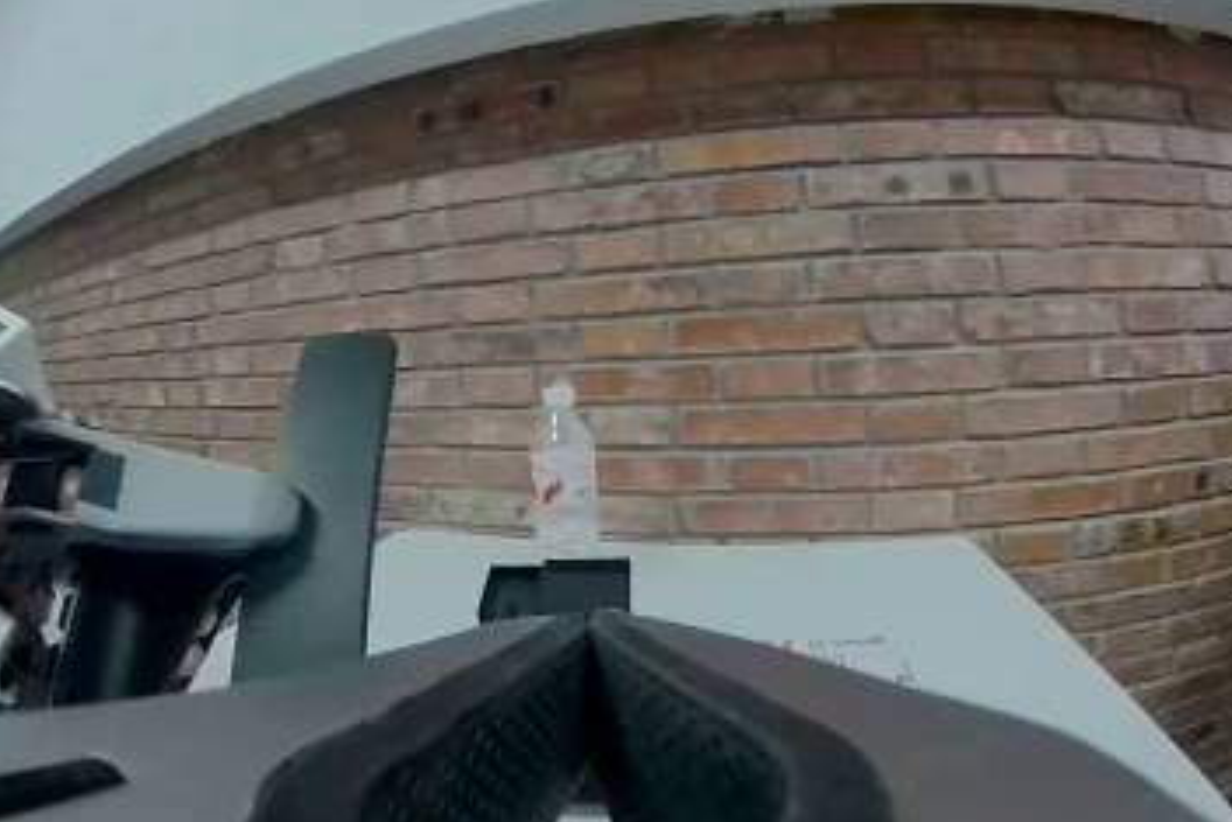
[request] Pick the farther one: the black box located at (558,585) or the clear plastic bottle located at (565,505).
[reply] The clear plastic bottle.
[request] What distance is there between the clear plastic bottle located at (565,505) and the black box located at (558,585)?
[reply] Around 15.5 centimeters.
